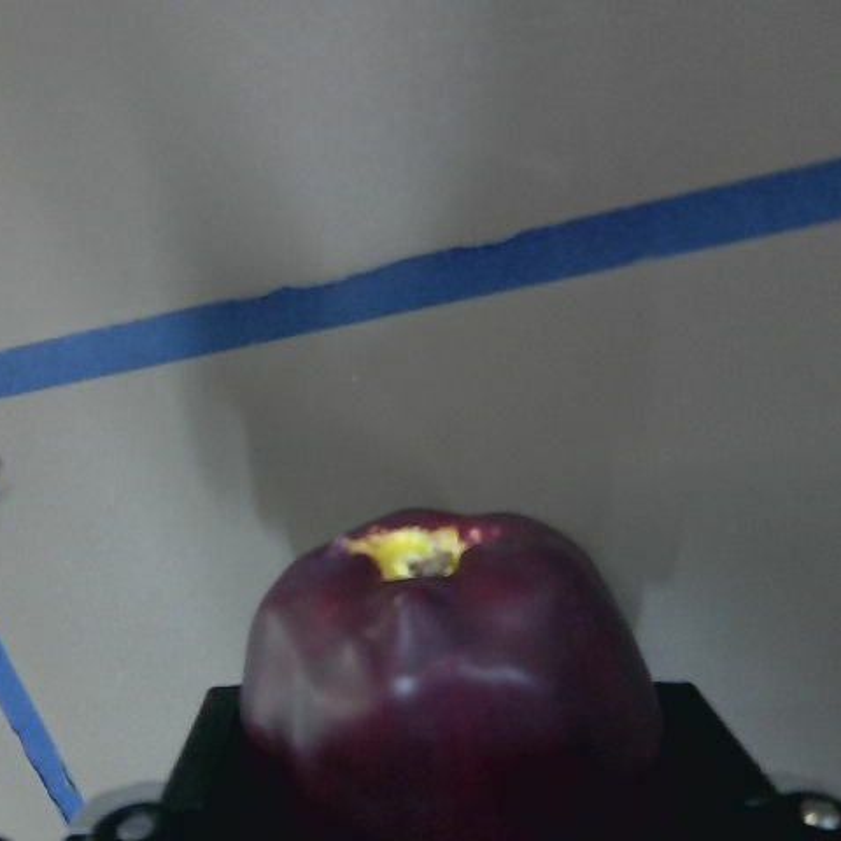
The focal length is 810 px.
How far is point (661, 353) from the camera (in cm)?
16.1
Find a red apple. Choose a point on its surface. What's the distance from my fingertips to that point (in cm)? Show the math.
Where the fingertips would meet: pixel (447, 714), depth: about 16.0 cm
Red apple: pixel (447, 687), depth: about 12.4 cm
Forward = object depth - fingertip depth = 12.4 - 16.0 = -3.6 cm
Right of the fingertips: about -0.3 cm
Down from the fingertips: about -1.7 cm
Distance = sqrt(forward^2 + right^2 + down^2) = sqrt((-3.6)^2 + (-0.3)^2 + (-1.7)^2) = 4.0 cm
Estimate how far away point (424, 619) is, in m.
0.133
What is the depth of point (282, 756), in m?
0.130
